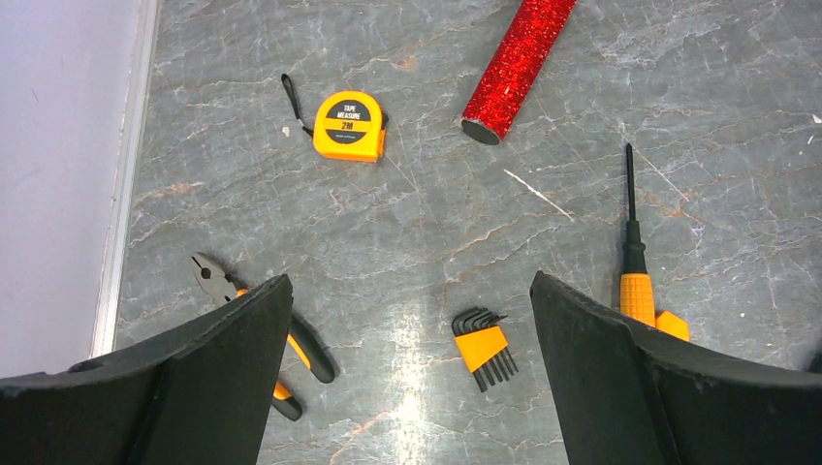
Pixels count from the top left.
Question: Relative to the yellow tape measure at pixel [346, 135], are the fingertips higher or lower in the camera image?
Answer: lower

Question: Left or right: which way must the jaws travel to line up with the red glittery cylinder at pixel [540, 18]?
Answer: right

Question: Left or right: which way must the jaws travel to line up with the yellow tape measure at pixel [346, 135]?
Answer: left

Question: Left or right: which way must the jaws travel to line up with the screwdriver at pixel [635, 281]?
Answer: right

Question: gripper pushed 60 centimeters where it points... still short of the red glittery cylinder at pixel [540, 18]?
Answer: no

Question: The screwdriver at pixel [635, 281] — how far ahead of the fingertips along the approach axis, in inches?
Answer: 3.4 inches

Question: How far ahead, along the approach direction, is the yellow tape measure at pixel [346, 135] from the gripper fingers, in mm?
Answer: 208 millimeters

